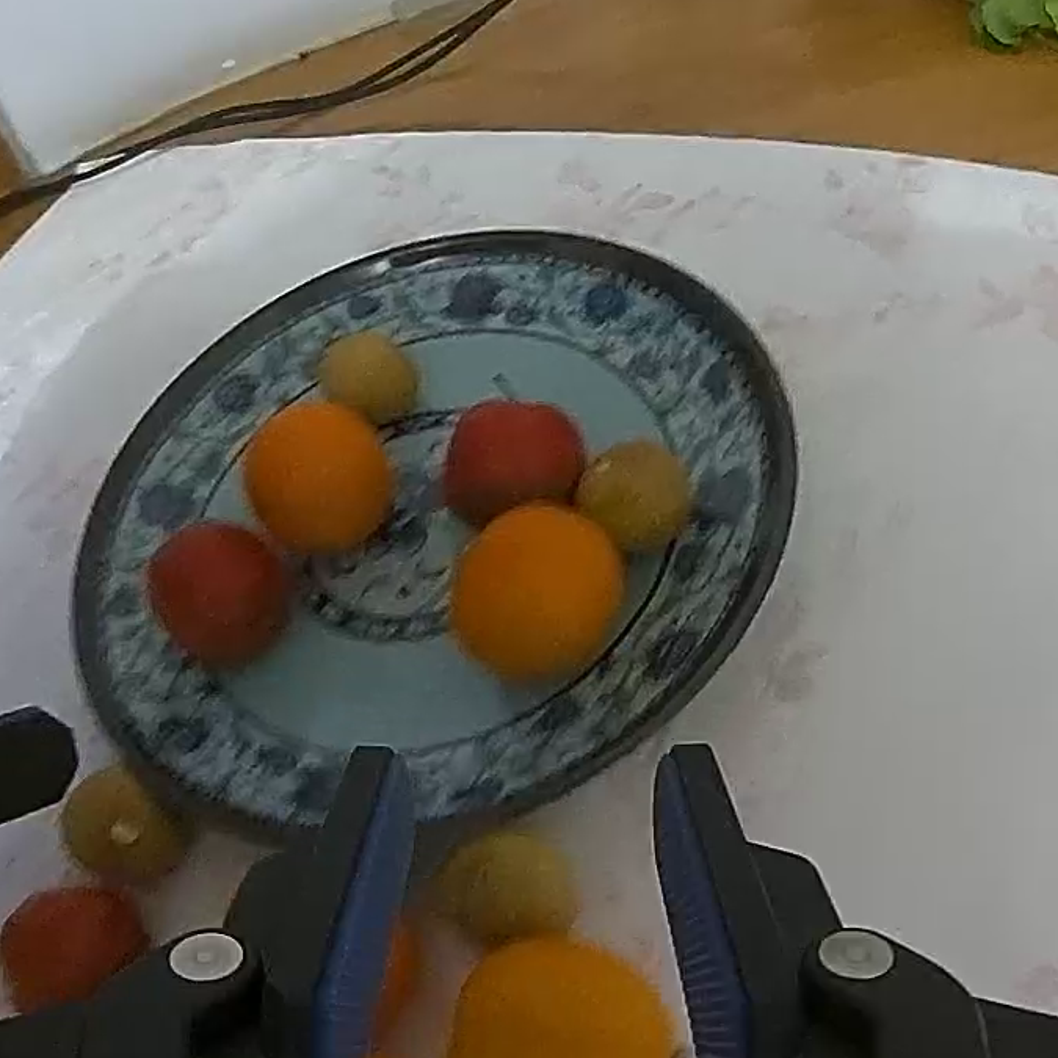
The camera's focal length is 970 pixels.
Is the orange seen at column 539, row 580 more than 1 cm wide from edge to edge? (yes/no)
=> yes
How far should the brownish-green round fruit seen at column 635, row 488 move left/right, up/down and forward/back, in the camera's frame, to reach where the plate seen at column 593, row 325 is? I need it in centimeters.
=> left by 0.4; up by 4.5; forward by 5.7
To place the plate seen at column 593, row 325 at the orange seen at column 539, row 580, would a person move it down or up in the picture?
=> down
